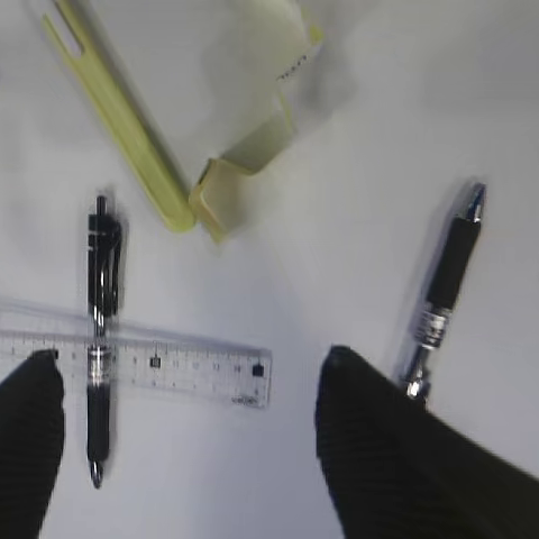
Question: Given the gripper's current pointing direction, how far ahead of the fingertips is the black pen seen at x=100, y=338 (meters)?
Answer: 0.13

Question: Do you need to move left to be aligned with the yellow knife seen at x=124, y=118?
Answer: Yes

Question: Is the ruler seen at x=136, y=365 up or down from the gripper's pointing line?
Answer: down

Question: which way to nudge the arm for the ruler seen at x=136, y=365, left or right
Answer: left

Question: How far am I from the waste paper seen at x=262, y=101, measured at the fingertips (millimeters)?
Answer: 162

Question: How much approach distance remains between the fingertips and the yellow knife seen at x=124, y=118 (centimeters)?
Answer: 16

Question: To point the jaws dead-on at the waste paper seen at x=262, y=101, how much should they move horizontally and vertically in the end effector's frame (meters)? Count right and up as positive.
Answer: (0.04, 0.03)

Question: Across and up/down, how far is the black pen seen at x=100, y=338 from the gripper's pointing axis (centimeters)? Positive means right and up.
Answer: (-4, -8)

